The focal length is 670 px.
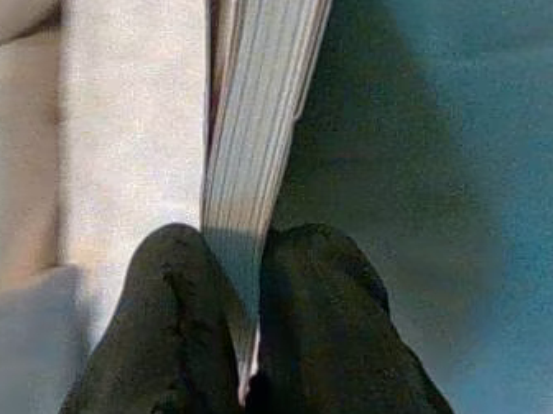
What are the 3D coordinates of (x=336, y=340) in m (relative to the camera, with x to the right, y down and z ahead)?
(0.006, 0.014, 0.070)

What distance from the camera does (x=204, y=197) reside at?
0.267 feet

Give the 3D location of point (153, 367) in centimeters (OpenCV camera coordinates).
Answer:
(-1.2, 1.6, 6.5)

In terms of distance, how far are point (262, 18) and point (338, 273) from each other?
1.17 inches

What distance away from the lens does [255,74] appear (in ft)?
0.24

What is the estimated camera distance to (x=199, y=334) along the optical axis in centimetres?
6.9

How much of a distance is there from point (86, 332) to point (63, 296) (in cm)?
3.4

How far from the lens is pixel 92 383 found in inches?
2.58

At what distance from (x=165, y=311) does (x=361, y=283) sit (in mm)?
23

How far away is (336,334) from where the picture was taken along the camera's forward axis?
0.231 ft

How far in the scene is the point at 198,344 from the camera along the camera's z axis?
0.224 ft

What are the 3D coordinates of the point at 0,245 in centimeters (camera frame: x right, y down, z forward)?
(-28.6, 4.1, 65.3)

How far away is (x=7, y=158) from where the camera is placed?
764 mm

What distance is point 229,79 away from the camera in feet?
0.24

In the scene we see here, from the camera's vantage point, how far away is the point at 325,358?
0.225 feet

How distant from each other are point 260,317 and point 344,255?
1.2 centimetres
